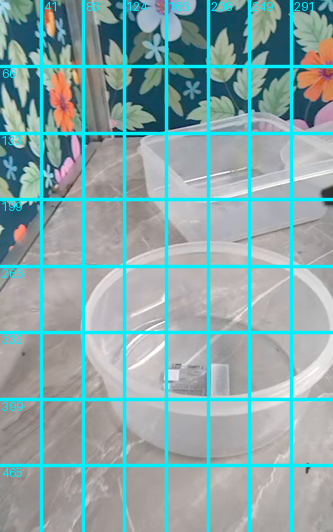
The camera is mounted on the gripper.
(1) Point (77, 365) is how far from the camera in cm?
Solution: 32.7 cm
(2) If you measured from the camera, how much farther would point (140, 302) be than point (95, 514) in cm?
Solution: 16.4 cm
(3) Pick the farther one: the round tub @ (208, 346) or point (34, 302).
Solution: point (34, 302)
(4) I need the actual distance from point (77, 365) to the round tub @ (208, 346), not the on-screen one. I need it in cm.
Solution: 10.8 cm
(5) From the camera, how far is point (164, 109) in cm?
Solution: 79.7 cm
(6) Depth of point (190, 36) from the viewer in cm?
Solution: 73.1 cm
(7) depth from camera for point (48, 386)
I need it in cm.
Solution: 31.2 cm
